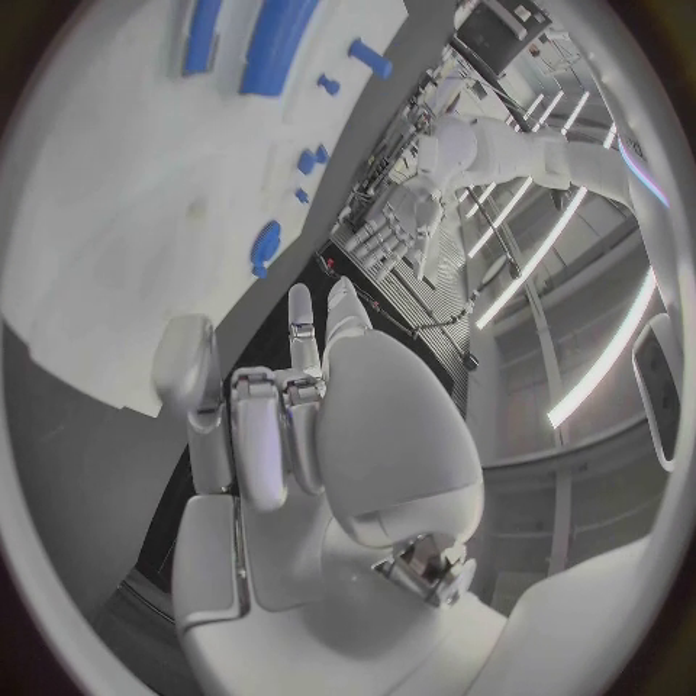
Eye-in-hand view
Does pixel 429,202 or pixel 395,224 sit farther from the camera?
Answer: pixel 395,224
I'd like the distance from the camera to pixel 340,254. [centimeters] No need to be exact.
Answer: 111 cm
which is deeper pixel 224,357 or pixel 453,367
Answer: pixel 453,367
Report the depth value at pixel 431,152. [centimeters] No need to be exact.
Answer: 23 cm
How far into the scene is pixel 219,234, counting from the camera (centimeters)? No need to be exact.
Answer: 16 cm
Report the point-to-point distance between pixel 453,367 and pixel 429,202. [centimeters] No need to be exact.
Answer: 194 cm
